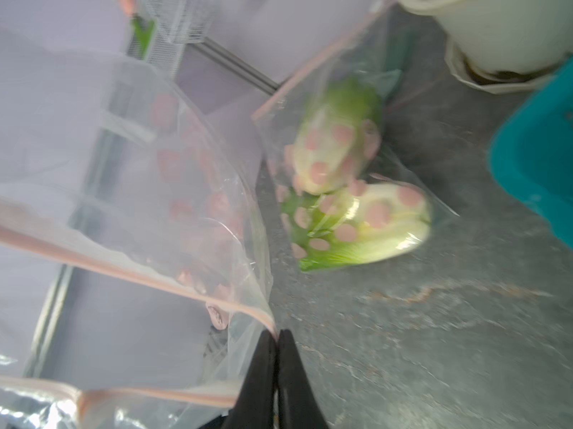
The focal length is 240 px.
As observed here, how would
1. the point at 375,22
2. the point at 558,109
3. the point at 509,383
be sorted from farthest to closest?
1. the point at 375,22
2. the point at 509,383
3. the point at 558,109

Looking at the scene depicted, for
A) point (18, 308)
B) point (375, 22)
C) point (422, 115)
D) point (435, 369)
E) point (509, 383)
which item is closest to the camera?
point (509, 383)

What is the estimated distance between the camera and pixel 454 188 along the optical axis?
0.288 meters

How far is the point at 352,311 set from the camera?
0.358 meters

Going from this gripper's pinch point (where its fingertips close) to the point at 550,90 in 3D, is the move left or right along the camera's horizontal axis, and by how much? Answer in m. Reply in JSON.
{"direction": "right", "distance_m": 0.173}

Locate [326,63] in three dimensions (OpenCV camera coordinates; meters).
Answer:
(0.058, -0.209, 0.355)

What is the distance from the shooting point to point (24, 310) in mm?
475

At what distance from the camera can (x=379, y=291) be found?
0.333 metres

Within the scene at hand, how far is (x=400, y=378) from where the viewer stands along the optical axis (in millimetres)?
291

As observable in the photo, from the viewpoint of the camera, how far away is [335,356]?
1.196ft

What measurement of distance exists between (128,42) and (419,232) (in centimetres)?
66.9

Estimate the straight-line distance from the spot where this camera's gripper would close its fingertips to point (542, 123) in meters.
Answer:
0.213

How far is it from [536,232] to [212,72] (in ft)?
2.392

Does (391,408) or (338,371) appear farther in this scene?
(338,371)

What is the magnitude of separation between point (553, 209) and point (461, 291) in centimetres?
14.1

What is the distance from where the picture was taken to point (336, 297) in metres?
0.386

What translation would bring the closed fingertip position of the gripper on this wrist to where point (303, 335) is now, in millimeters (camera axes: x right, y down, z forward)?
(33, 146, 328)

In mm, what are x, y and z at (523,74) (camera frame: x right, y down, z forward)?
(237, -131, 252)

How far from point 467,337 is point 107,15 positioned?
0.837 metres

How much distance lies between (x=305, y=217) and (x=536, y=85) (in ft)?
0.840

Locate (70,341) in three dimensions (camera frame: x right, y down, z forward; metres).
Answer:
(-0.497, 0.271, 0.530)

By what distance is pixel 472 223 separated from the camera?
0.267 m

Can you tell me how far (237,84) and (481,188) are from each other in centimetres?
65.3

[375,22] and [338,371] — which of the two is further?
[338,371]

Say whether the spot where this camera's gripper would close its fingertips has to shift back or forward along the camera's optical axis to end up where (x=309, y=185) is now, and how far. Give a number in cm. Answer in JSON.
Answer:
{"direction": "forward", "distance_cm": 19.4}

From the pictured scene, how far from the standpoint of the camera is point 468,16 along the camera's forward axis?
206 mm
